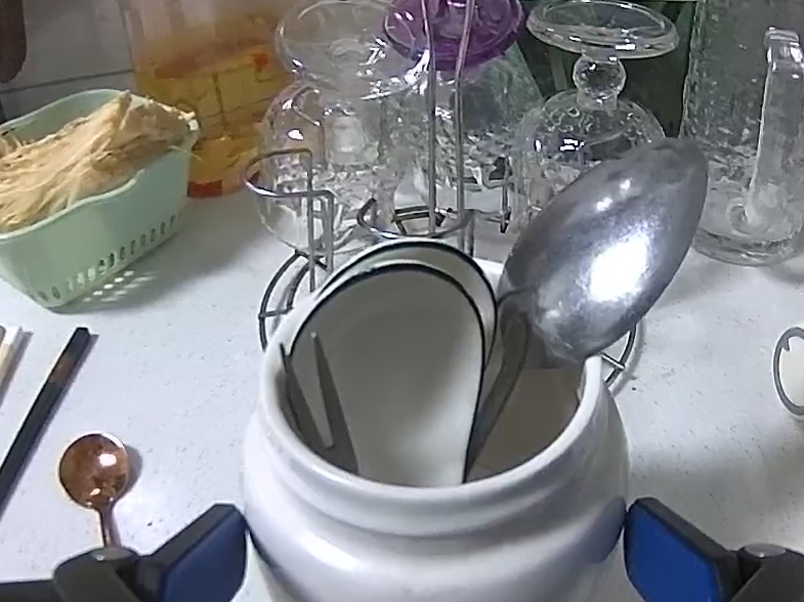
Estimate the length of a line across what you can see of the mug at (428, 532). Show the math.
True size ≈ 6.6 cm
Edge pixels: (244, 510), (612, 555)
Size in the image = √((612 - 244)² + (555 - 510)²) = 371 px
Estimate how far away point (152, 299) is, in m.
0.364
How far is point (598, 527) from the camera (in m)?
0.123
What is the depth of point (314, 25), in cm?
31.3
